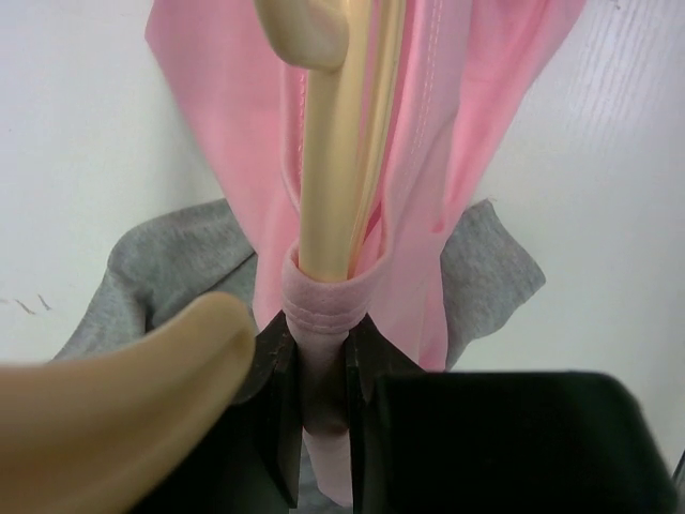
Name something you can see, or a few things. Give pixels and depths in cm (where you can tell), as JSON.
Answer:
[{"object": "t-shirt", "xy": [476, 102], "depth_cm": 23.8}, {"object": "hanger", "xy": [337, 160]}]

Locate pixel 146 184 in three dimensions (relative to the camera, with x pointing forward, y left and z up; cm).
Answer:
(27.8, 13.4, 4.8)

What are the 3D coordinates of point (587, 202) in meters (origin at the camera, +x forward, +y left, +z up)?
(0.246, -0.142, 0.032)

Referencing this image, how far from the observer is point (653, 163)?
0.776 feet

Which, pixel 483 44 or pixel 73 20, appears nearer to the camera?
pixel 483 44

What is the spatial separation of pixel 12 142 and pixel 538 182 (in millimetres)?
345

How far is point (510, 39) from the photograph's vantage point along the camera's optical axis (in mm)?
229

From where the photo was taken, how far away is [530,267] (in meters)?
0.244

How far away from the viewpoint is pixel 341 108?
3.39 inches

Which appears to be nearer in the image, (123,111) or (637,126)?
(637,126)

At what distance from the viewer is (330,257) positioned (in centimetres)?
9.7

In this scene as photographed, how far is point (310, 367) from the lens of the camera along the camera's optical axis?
0.106 metres

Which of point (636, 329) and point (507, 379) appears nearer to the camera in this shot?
point (507, 379)

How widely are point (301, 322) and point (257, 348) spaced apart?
0.012 metres

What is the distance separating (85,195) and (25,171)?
46 millimetres

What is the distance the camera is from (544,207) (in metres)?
0.249

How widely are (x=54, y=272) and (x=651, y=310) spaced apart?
0.405 m

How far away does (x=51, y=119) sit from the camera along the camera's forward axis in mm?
275
